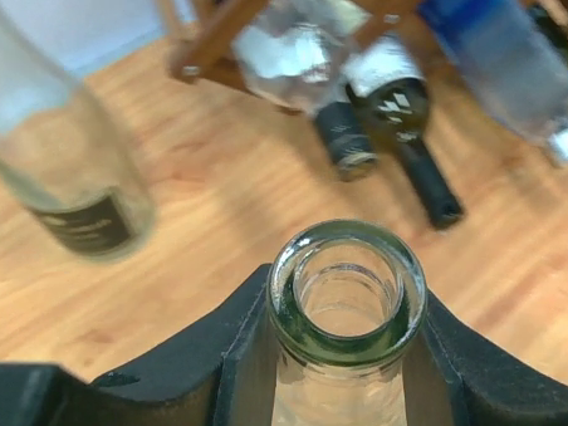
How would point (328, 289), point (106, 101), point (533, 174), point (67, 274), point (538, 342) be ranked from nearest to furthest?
point (328, 289) < point (538, 342) < point (67, 274) < point (533, 174) < point (106, 101)

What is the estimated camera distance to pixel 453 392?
0.07m

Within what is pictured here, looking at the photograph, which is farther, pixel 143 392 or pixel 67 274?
pixel 67 274

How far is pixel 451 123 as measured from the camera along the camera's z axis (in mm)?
542

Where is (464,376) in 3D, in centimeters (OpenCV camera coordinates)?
(2.6, 2.4, 7.7)

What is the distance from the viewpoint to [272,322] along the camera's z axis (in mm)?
114

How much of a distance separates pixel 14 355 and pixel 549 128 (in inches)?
17.28

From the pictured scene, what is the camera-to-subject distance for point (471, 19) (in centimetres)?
39.3

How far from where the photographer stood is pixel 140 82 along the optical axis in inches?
22.38

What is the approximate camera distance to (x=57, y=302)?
46.8 centimetres

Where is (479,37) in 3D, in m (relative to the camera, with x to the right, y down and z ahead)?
(0.144, -0.130, 0.388)

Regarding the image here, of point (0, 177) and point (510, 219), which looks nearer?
point (0, 177)

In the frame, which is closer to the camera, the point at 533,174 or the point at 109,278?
the point at 109,278

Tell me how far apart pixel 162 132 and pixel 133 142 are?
28 mm

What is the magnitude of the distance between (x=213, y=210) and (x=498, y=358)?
430 millimetres

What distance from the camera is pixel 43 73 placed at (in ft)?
1.05

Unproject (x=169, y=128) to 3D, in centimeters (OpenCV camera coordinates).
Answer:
(-11.0, -8.2, 54.3)

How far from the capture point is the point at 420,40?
44.1 centimetres

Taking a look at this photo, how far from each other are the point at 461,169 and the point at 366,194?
0.330ft

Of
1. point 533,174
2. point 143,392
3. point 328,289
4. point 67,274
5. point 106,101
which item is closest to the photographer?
point 143,392

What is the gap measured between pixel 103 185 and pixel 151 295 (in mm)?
122

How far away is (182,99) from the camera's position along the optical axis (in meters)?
0.56

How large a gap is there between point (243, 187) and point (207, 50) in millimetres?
173
